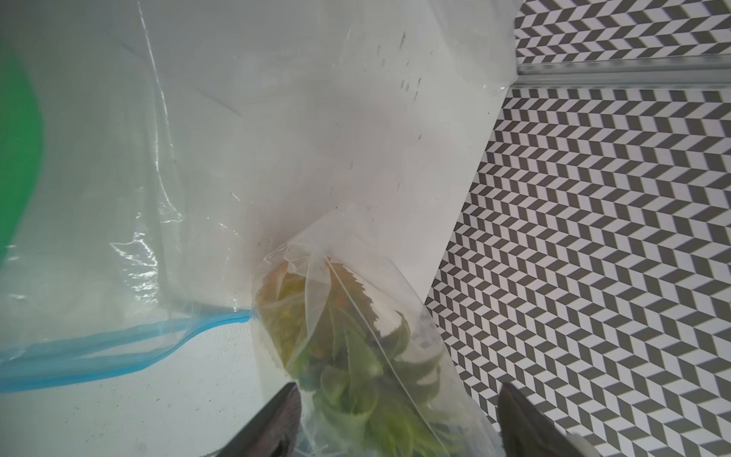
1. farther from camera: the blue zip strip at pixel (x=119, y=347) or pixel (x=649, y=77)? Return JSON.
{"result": "pixel (x=649, y=77)"}
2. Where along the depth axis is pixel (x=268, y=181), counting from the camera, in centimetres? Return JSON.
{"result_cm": 27.1}
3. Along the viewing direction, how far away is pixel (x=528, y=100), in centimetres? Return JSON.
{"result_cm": 57.2}
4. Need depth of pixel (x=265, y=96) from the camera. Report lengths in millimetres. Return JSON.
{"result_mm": 241}
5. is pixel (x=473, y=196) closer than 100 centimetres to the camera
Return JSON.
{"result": true}
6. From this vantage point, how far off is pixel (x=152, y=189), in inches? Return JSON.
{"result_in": 8.2}
